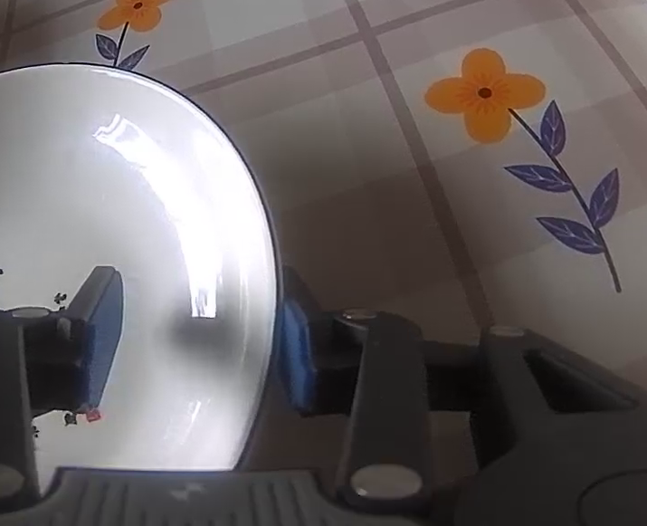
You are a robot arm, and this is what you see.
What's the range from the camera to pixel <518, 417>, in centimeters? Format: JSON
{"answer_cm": 7}
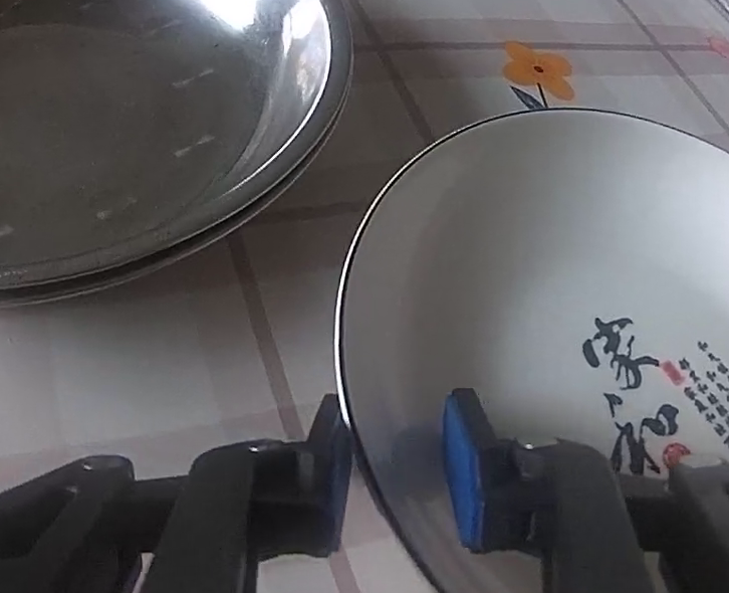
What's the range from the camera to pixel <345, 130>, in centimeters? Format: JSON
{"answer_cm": 24}
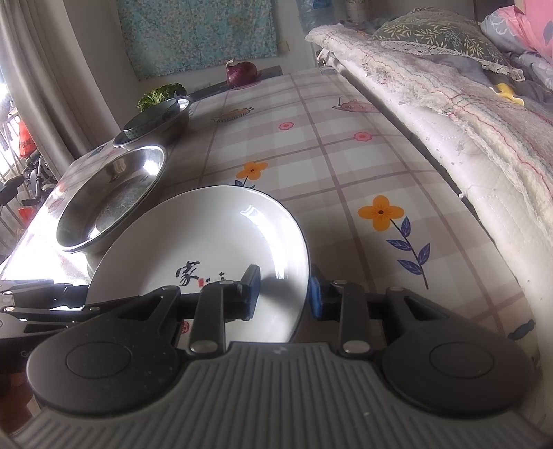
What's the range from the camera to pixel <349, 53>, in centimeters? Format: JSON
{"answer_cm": 43}
